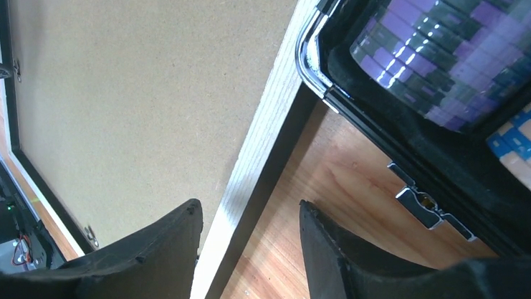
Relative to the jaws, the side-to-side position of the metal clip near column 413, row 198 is 47 millimeters to the right.
